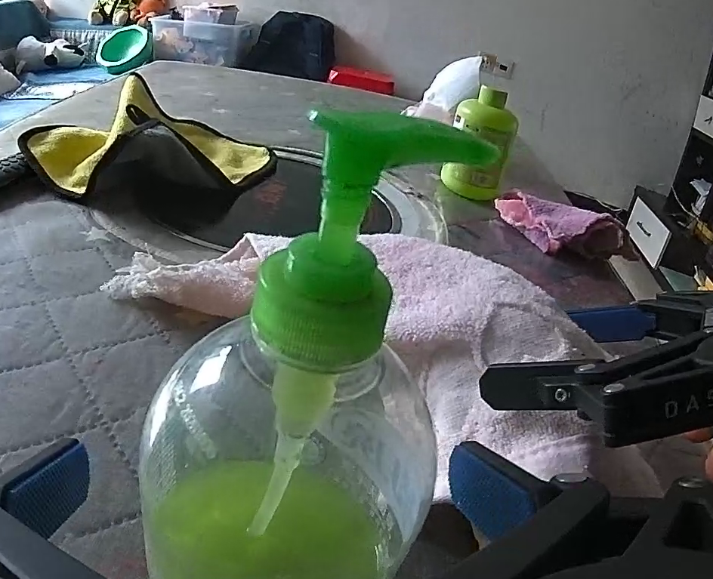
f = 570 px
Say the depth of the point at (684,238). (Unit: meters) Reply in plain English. The point at (684,238) lies at roughly 2.255 meters from the camera.
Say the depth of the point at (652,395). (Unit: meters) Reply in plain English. The point at (652,395) lies at roughly 0.163 meters from the camera.
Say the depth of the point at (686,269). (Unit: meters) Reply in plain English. The point at (686,269) lies at roughly 2.321 meters from the camera.
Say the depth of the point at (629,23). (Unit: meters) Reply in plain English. The point at (629,23) lies at roughly 2.266 meters from the camera.
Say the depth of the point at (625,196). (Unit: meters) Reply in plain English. The point at (625,196) lies at roughly 2.681 meters from the camera.
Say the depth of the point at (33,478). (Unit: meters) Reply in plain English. The point at (33,478) lies at roughly 0.101 meters from the camera.
